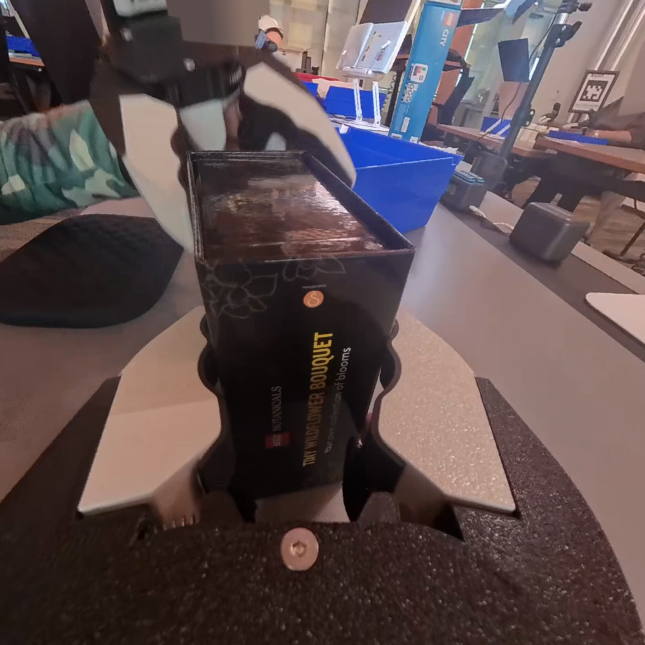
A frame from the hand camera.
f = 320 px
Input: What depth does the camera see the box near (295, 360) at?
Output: 99mm.
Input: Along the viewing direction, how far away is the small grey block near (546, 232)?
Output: 462mm.
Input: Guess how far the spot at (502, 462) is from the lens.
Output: 70mm.
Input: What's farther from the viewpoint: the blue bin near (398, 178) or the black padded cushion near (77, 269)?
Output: The blue bin.
